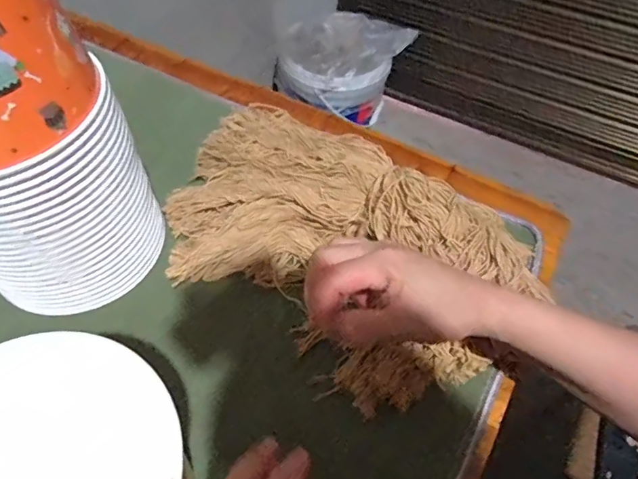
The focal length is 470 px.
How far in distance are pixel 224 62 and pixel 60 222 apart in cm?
94.2

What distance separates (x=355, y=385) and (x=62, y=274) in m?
0.28

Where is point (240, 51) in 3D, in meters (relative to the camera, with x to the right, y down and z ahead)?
(-0.207, -0.494, 1.243)

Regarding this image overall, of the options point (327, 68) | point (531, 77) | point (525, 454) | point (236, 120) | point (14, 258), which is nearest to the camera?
point (14, 258)

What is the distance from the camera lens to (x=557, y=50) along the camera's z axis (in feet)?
4.40

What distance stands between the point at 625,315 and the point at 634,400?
3.387 feet

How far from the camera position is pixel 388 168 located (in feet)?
1.51

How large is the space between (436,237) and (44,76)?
0.32 meters

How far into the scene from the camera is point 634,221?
132.2 centimetres

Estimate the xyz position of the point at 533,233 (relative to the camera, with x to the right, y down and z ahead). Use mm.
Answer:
(227, -7, 500)

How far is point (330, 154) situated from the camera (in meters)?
0.47

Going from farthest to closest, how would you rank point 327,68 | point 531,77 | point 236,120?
point 531,77, point 327,68, point 236,120

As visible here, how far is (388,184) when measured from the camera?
0.45 m

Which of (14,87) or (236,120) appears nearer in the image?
(14,87)

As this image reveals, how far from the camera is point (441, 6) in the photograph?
142.1 cm

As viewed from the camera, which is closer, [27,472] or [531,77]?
[27,472]

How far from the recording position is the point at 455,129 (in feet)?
5.26

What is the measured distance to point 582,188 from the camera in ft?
4.69

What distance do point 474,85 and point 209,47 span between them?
84.5cm

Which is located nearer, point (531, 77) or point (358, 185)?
point (358, 185)

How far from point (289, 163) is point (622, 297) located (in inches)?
43.39

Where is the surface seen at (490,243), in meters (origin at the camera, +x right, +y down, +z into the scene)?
(0.152, 0.003, 0.419)

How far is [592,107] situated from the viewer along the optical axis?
1.39m
